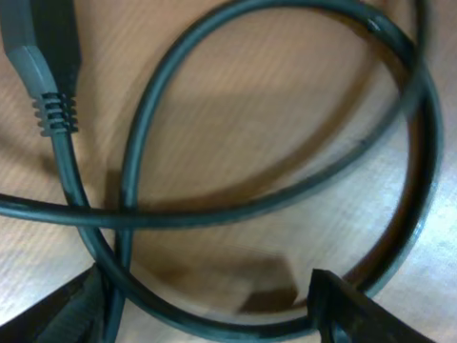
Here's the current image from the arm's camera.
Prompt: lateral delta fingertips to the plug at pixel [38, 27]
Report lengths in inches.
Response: Left: 1.8 in

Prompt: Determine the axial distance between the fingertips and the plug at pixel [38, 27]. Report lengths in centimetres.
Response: 1.6 cm

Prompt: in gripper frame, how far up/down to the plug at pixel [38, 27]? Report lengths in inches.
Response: Up: 2.8 in

